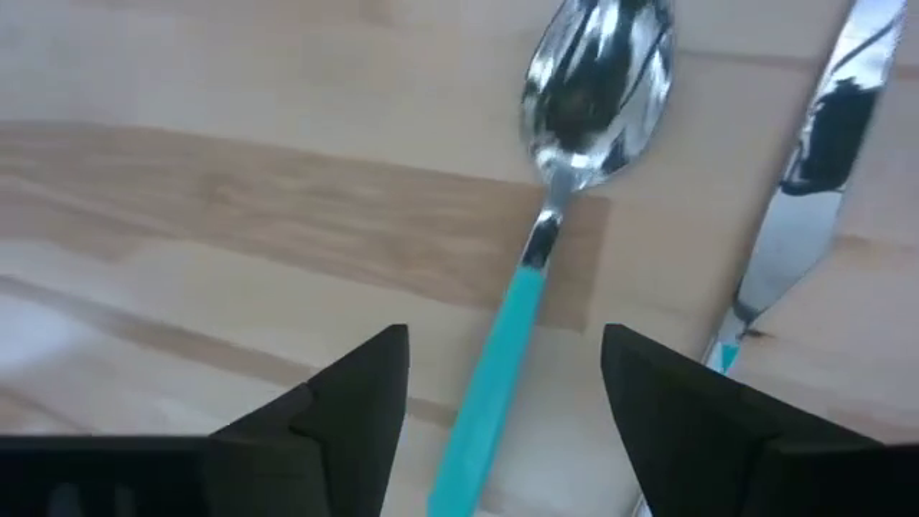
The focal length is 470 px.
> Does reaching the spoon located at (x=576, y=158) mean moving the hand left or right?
right
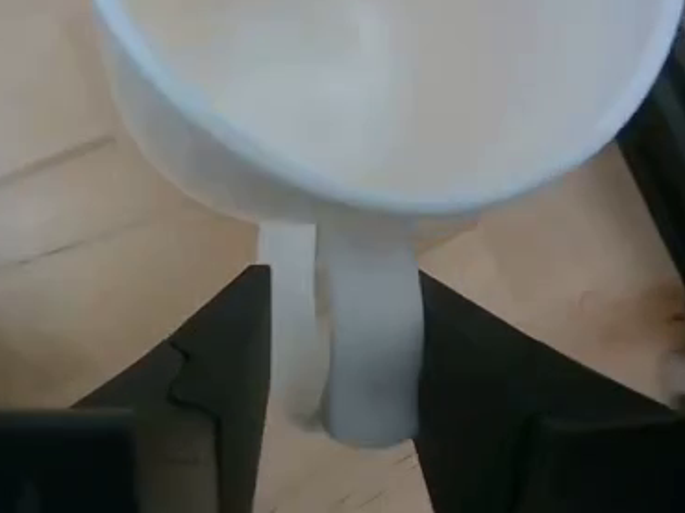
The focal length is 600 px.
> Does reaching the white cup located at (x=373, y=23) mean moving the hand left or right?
right
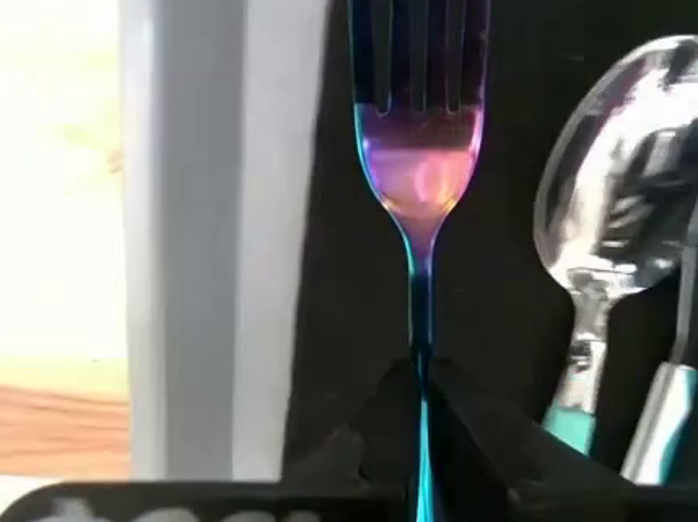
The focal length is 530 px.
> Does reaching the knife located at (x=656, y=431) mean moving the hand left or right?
right
